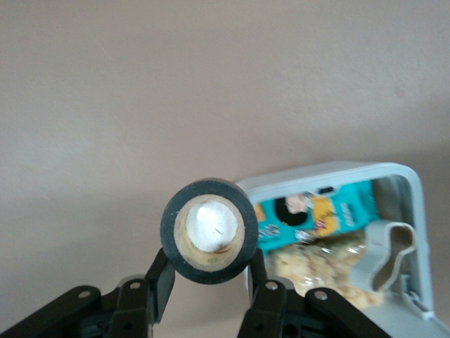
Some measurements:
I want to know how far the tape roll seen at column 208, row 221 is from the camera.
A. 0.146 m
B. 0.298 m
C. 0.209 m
A
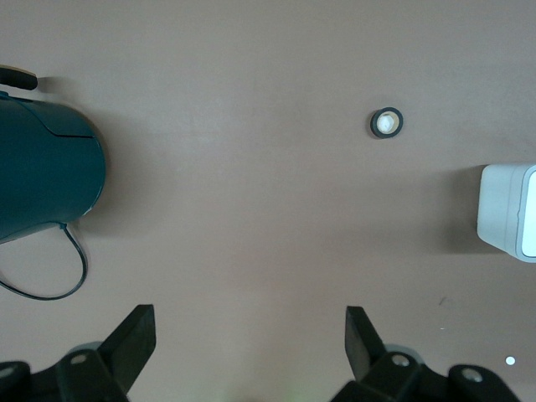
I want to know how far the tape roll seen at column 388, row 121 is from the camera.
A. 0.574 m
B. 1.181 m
A
